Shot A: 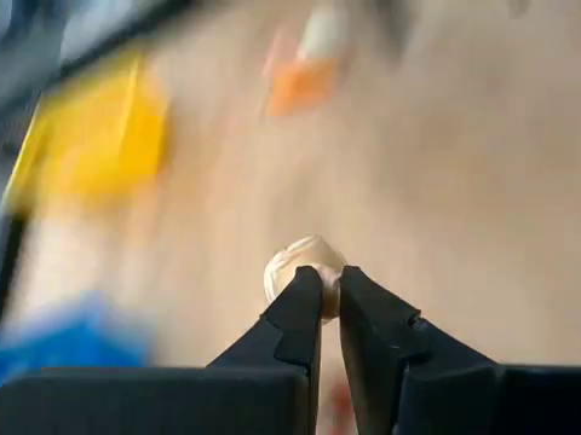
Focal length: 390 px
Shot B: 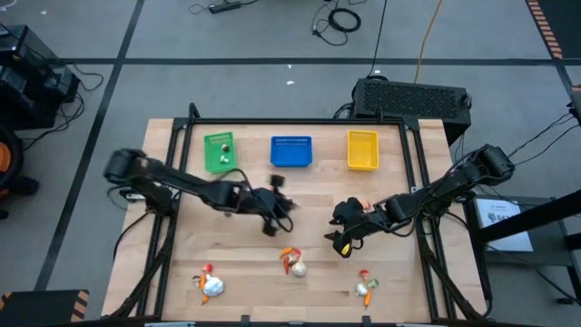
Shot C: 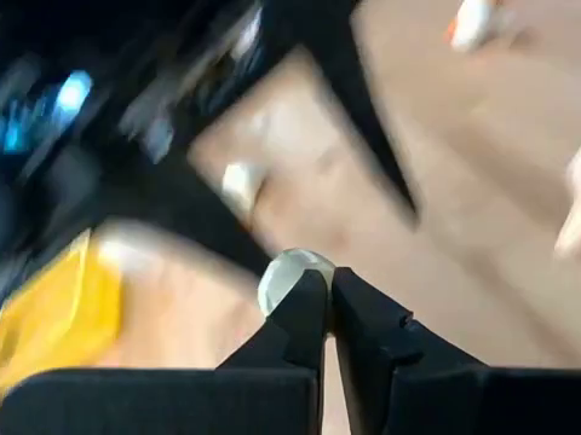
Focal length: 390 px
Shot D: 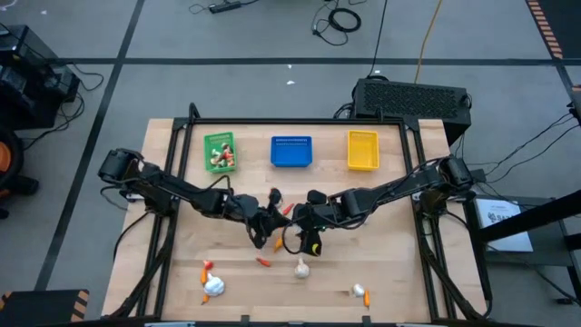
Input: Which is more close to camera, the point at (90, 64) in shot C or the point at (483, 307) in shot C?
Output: The point at (90, 64) in shot C.
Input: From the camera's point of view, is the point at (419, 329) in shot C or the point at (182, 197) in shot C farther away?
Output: The point at (182, 197) in shot C is further away.
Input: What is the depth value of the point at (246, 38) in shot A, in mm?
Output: It's about 397 mm away.
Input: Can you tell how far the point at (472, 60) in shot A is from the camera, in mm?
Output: That's 261 mm.
